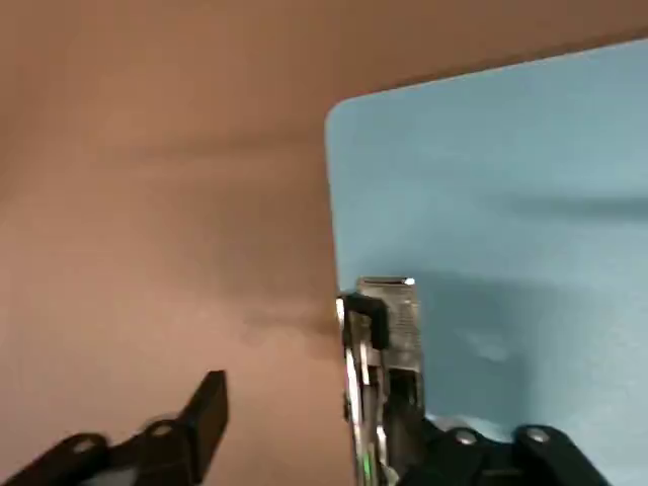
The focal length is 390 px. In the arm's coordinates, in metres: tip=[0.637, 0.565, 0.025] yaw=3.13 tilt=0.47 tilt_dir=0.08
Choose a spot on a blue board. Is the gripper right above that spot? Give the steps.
Blue board: pixel (491, 186)
Spot straight below the gripper: (327, 361)
Offset right in the image ≈ 0.063 m
Offset up in the image ≈ 0.076 m
Image right, in the arm's axes = (cos(yaw), sin(yaw)) = (cos(3.13), sin(3.13)) = (-1.000, 0.012)
Image up, in the arm's axes = (-sin(yaw), cos(yaw)) = (-0.012, -1.000)
Move = offset right * image right + offset up * image up = 0.063 * (-1.000, 0.012) + 0.076 * (-0.012, -1.000) = (-0.064, -0.075) m
New position = tip + move = (0.637, 0.565) + (-0.064, -0.075) = (0.573, 0.490) m
Length of the move = sqrt((-0.064)^2 + (-0.075)^2) = 0.099 m
Lined up (within 0.02 m)? 0.099 >= 0.02, so no
